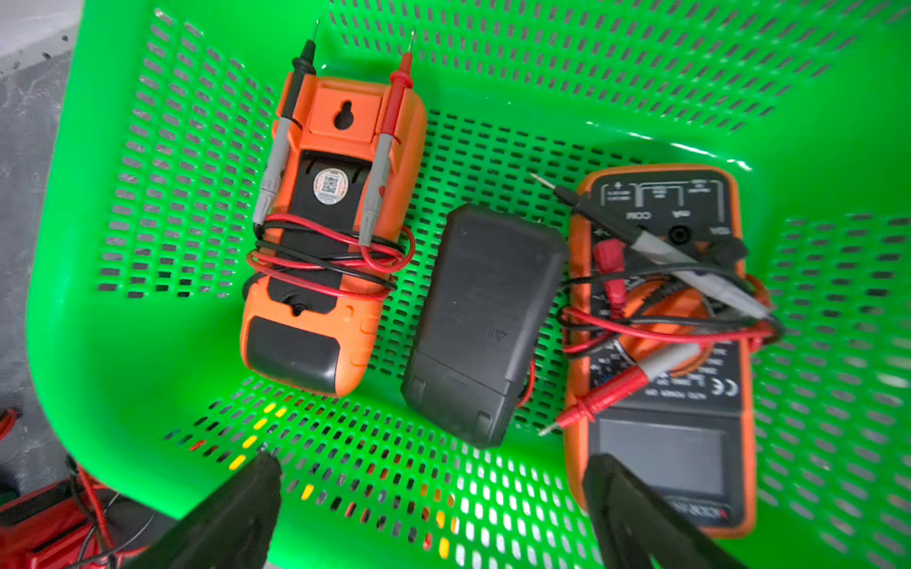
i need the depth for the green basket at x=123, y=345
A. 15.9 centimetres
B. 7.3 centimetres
A
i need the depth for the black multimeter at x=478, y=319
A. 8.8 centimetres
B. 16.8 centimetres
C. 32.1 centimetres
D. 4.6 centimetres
B
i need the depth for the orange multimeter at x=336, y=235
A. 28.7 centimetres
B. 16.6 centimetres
B
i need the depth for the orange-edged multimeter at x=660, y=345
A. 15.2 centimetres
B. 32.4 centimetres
A
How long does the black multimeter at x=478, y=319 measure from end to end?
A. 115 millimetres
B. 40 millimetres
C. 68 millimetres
A
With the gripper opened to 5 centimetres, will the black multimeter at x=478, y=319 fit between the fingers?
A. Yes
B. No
B
